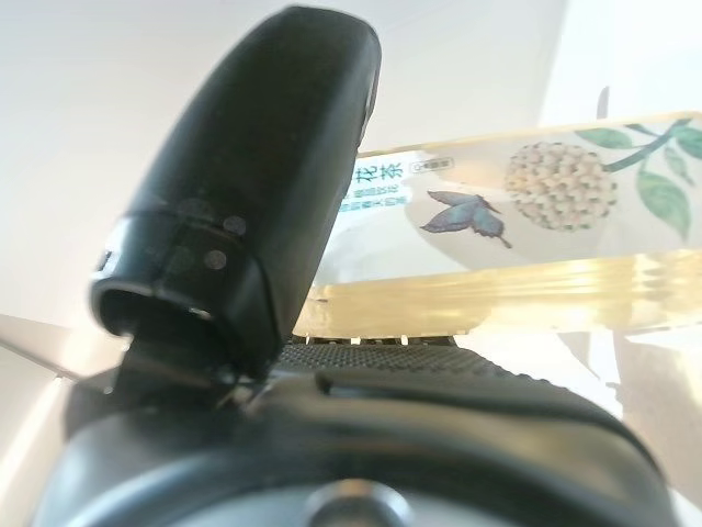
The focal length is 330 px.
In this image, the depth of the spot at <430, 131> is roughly 215 millimetres.
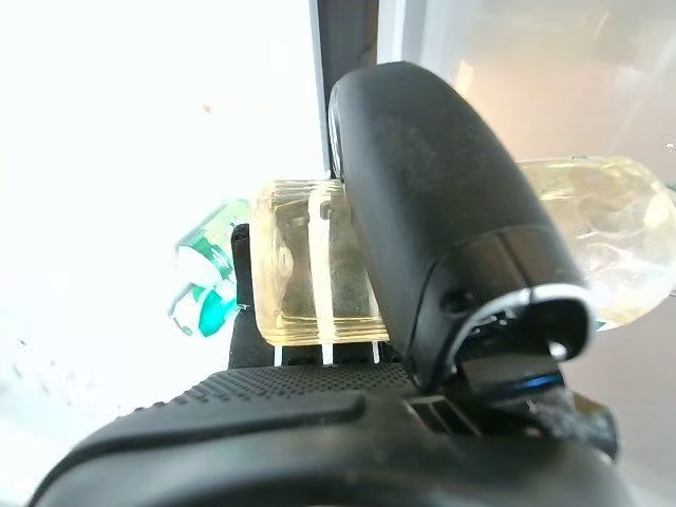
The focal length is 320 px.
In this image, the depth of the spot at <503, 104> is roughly 249 millimetres.
